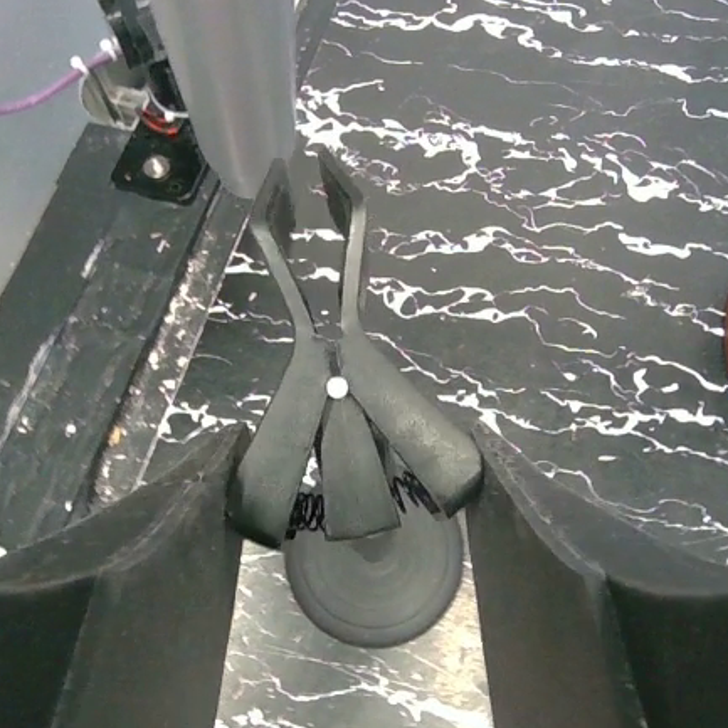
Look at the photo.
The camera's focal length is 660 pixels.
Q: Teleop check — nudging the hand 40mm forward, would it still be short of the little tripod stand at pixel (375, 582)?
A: yep
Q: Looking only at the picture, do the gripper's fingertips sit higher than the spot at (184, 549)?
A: yep
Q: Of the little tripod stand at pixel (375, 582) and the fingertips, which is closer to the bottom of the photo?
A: the little tripod stand at pixel (375, 582)
